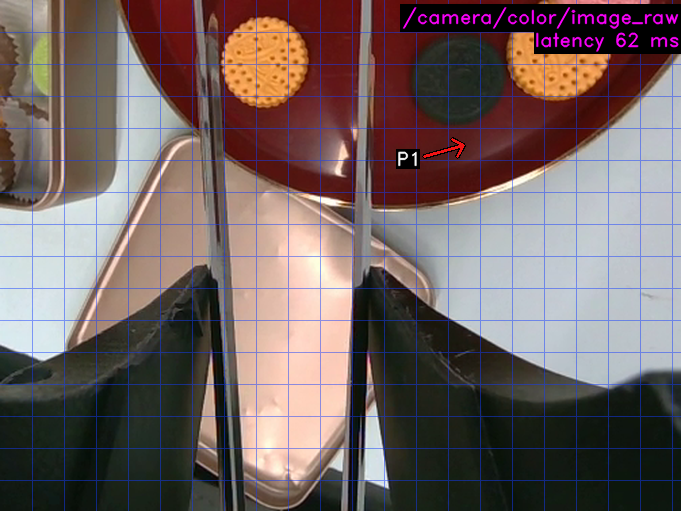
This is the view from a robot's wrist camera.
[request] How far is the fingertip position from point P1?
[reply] about 16.8 centimeters
